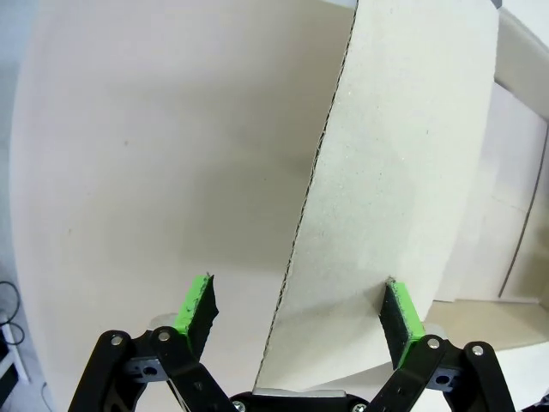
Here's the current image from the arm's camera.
**Question:** Give me the range from the camera to the spot at pixel [154, 35]. Answer in metres. Leave out the unit.
**Answer:** 0.220

**Question:** i need the depth for the spot at pixel [285, 333]
Answer in metres. Leave out the unit.
**Answer:** 0.126

**Question:** the depth at the spot at pixel [501, 213]? Answer in metres. Leave out the unit.
**Answer:** 0.295

**Question:** Which is at less depth: the spot at pixel [513, 176] or the spot at pixel [471, 331]?
**Answer:** spot at pixel [471, 331]

**Question:** Does the camera see the spot at pixel [485, 78] from a shorter distance than the spot at pixel [361, 73]?
**Answer:** no

**Question:** How far off is the spot at pixel [485, 78] from the spot at pixel [513, 176]? Answer in metres. Leave out the unit.
**Answer:** 0.227

